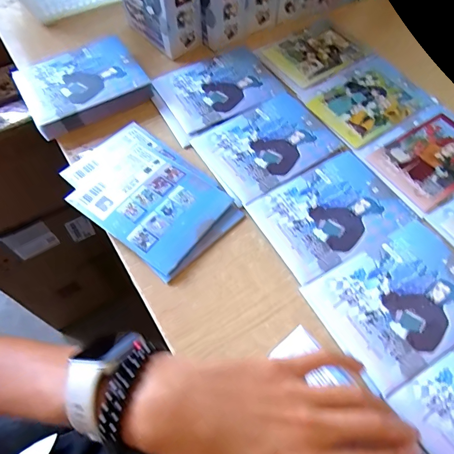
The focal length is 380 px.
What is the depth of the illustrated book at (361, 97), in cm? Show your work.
Endpoints: (300, 96), (437, 103)
Actual span ≈ 17.2 cm
Span in pixels = √((437 - 300)² + (103 - 96)²) = 137 px
Depth = focal length × actual span / span in pixels = 380 × 17.2 / 137 = 47.7 cm
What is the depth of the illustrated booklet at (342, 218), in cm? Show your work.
Endpoints: (273, 247), (382, 181)
Actual span ≈ 13.3 cm
Span in pixels = √((382 - 273)² + (247 - 181)²) = 127 px
Depth = focal length × actual span / span in pixels = 380 × 13.3 / 127 = 39.8 cm
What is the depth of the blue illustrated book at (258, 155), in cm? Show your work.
Endpoints: (216, 177), (317, 118)
Actual span ≈ 13.5 cm
Span in pixels = √((317 - 216)² + (177 - 118)²) = 117 px
Depth = focal length × actual span / span in pixels = 380 × 13.5 / 117 = 43.8 cm
